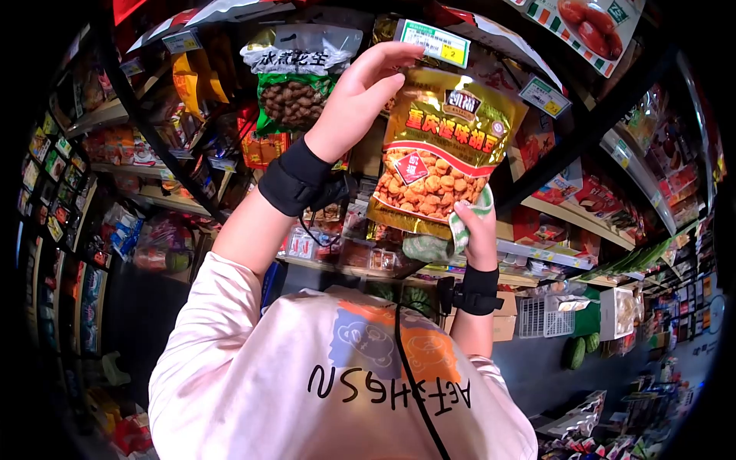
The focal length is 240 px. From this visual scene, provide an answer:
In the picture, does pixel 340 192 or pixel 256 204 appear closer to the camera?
pixel 256 204

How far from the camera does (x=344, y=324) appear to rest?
256mm

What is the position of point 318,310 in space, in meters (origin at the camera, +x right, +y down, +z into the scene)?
(-0.066, 0.086, 0.260)

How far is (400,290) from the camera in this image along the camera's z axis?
1.34 m

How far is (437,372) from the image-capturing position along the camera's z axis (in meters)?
0.22

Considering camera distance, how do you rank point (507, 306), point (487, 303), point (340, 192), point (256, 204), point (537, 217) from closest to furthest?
point (256, 204) → point (340, 192) → point (487, 303) → point (537, 217) → point (507, 306)

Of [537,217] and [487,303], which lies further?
[537,217]

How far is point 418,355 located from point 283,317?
0.528ft

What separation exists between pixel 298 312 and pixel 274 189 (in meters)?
0.14

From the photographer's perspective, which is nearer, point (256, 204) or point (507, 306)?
point (256, 204)

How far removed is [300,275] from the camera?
1.39 meters

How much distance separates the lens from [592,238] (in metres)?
0.70

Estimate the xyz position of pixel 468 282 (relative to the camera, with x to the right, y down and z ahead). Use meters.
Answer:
(0.163, 0.082, 0.386)

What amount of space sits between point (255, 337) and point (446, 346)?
0.22 metres

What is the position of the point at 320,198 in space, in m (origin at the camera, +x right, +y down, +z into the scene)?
(-0.067, -0.047, 0.285)

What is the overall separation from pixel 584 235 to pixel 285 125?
1.10 metres

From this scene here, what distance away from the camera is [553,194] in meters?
0.40

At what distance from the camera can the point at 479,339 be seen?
0.37 m

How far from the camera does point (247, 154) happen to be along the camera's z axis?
664mm

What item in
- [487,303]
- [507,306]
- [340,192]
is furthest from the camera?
[507,306]

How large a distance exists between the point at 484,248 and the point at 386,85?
26.3 cm

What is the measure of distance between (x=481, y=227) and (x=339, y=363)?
0.26 metres

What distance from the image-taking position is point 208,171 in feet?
2.26
